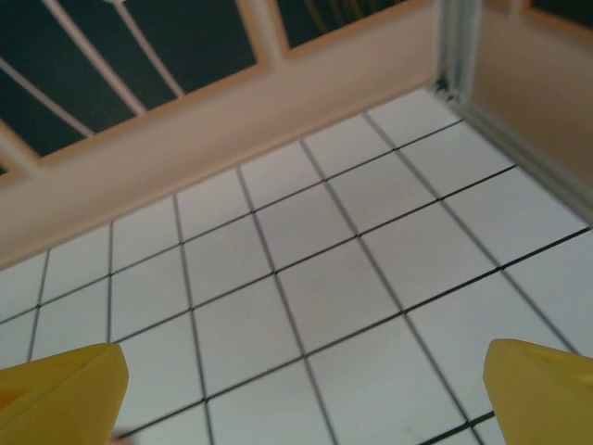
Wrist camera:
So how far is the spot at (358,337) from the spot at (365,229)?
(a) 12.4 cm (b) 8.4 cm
a
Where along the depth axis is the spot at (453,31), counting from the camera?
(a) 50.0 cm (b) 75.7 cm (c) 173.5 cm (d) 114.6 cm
a
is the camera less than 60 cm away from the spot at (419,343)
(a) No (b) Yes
b
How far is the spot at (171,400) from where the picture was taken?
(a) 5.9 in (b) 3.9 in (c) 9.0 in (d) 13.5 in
d
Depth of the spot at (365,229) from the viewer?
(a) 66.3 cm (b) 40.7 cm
b
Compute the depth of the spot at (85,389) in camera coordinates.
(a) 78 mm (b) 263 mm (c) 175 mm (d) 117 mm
a
